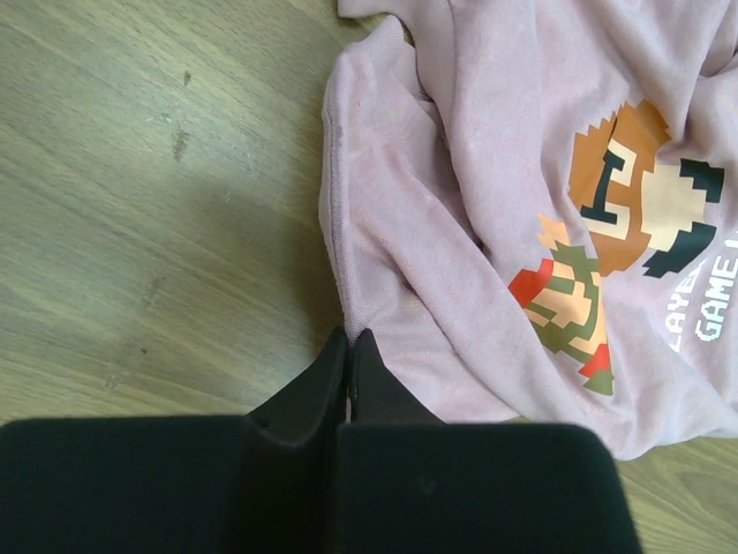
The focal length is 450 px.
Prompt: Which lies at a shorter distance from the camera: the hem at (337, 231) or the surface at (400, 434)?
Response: the surface at (400, 434)

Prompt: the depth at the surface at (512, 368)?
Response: about 205 millimetres

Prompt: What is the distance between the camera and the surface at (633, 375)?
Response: about 254 millimetres

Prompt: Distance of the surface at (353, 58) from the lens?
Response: about 177 millimetres

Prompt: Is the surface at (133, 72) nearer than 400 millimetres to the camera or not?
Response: yes

